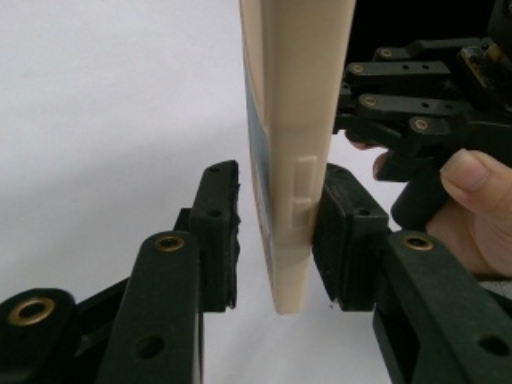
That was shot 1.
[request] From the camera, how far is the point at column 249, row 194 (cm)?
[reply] 29.9
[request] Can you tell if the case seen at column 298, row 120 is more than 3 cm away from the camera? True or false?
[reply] true
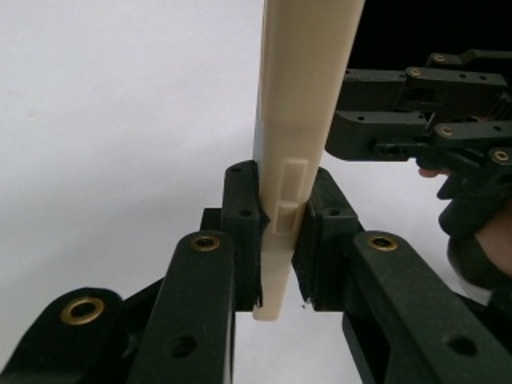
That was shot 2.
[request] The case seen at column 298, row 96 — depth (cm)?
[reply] 6.7
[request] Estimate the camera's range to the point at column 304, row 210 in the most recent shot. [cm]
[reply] 9.2
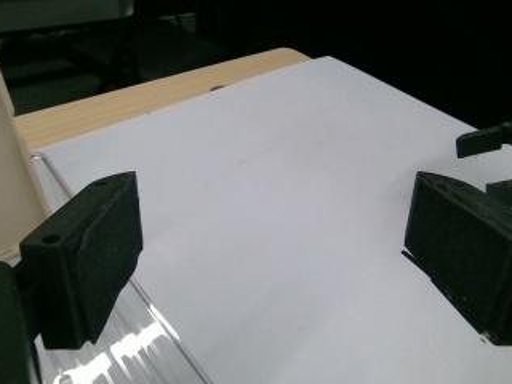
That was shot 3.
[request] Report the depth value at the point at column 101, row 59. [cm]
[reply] 93.3
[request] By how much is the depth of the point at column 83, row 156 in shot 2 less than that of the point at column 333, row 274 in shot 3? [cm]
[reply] 6.5
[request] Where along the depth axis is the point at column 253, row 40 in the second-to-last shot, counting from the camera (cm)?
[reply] 43.0
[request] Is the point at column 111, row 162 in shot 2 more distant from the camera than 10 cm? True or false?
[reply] true
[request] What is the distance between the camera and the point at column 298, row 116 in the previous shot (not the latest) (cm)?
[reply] 7.0
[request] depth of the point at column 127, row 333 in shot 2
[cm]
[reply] 6.1
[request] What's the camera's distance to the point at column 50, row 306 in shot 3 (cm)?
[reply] 6.8
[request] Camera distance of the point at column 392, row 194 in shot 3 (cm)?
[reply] 39.1
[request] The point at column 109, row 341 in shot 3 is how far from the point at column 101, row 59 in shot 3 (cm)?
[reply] 89.9
